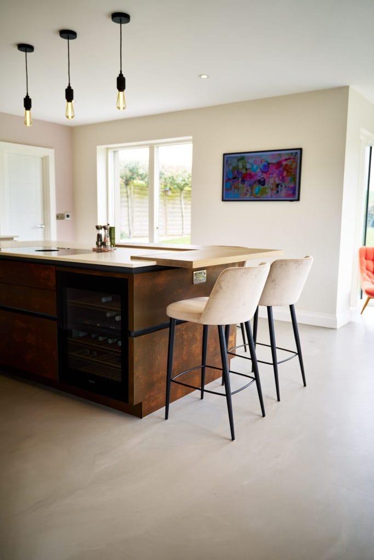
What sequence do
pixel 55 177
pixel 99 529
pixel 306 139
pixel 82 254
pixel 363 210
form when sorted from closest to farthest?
pixel 99 529 < pixel 82 254 < pixel 306 139 < pixel 363 210 < pixel 55 177

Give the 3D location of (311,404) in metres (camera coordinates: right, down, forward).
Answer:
(0.82, 0.83, 2.95)

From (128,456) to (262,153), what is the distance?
4.04m

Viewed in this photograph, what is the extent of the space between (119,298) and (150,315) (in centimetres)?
21

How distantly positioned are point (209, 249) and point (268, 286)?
1.79 ft

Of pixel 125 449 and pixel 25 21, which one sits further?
pixel 25 21

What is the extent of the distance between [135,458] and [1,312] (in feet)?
5.45

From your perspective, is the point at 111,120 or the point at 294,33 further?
the point at 111,120

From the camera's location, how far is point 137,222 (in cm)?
695

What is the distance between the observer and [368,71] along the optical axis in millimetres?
4223

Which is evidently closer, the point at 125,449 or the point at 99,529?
the point at 99,529

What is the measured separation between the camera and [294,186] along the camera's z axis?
5.11 meters

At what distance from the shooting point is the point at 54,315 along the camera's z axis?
9.65ft

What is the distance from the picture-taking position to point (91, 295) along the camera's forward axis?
275 centimetres

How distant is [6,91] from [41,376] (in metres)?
3.67

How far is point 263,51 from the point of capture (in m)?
3.76

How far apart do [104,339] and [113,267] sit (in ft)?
1.63

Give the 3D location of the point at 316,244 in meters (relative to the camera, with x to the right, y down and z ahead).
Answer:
(1.47, -0.40, 5.07)

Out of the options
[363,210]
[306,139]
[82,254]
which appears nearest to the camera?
[82,254]

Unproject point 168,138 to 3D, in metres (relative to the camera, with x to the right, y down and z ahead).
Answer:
(-0.25, -1.96, 6.15)

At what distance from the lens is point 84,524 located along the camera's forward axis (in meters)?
1.76

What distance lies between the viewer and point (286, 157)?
16.8 ft

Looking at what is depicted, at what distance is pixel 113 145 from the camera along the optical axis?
6891 millimetres
